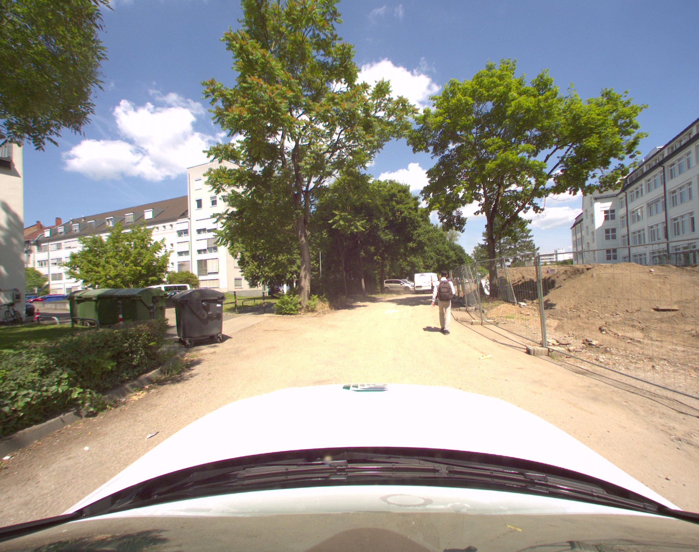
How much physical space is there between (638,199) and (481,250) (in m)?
29.8

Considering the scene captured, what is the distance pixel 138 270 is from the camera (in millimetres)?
29485

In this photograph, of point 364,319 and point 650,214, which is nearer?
point 364,319

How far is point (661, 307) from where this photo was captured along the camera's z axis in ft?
29.7

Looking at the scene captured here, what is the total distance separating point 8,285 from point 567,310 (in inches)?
996

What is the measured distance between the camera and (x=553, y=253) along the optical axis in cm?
481

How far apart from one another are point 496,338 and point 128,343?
7.41 m

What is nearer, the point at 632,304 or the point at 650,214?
the point at 632,304

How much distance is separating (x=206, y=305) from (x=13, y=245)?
14521mm

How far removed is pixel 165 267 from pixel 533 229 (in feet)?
236

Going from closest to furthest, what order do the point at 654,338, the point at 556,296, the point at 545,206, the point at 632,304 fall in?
1. the point at 654,338
2. the point at 632,304
3. the point at 556,296
4. the point at 545,206

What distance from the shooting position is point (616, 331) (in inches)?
263

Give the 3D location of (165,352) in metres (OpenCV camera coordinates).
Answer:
(-3.54, 1.46, 5.47)

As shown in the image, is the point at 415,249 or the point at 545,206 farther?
the point at 415,249

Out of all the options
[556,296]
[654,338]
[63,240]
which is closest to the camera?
[654,338]

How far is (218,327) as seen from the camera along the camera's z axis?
24.1ft

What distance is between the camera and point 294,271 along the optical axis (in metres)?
28.1

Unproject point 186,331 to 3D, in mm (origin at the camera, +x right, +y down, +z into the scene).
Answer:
(-3975, 1344, 6905)

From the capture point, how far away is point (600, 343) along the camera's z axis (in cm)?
548

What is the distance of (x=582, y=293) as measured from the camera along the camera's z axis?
11238 millimetres

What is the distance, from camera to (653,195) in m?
41.6

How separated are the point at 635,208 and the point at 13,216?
76.5m

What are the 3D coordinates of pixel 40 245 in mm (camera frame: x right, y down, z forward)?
(-16293, -1558, 15284)
